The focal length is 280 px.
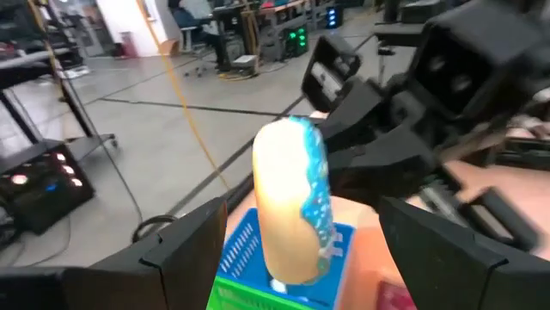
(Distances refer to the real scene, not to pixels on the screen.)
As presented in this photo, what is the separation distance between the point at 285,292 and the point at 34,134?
2531 millimetres

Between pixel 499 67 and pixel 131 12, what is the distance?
6.60 meters

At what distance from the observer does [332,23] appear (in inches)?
207.40

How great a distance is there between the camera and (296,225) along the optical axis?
10.3cm

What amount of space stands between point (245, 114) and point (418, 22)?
7.476 feet

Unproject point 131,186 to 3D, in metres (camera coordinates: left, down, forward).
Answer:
(1.140, 0.222, 2.156)

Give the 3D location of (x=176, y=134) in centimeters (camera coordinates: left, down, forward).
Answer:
(104.1, -23.8, 287.1)

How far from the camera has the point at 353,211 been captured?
445 mm

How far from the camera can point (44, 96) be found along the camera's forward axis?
3.15 m

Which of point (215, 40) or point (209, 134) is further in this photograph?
point (215, 40)

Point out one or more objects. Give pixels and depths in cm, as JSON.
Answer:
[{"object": "donut", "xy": [292, 211], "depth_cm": 10.2}]

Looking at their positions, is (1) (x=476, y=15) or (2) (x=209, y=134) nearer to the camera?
(1) (x=476, y=15)

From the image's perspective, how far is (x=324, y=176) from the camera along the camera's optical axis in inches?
4.30

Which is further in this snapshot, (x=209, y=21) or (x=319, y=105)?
(x=209, y=21)

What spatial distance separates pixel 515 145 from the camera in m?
0.49

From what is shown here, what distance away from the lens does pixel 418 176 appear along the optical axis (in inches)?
5.89

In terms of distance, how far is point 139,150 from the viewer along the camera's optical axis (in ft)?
8.78
